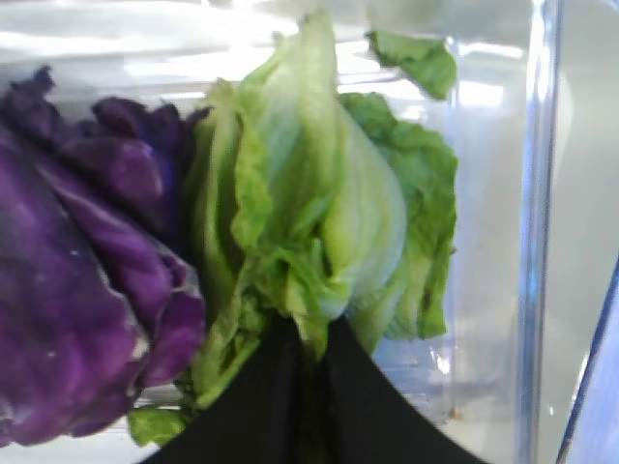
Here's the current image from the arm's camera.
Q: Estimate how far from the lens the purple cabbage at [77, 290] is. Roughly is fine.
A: 0.11 m
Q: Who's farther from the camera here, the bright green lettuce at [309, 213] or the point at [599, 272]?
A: The point at [599, 272]
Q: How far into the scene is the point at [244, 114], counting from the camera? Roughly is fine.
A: 0.11 m
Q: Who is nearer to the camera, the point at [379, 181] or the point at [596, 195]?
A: The point at [379, 181]
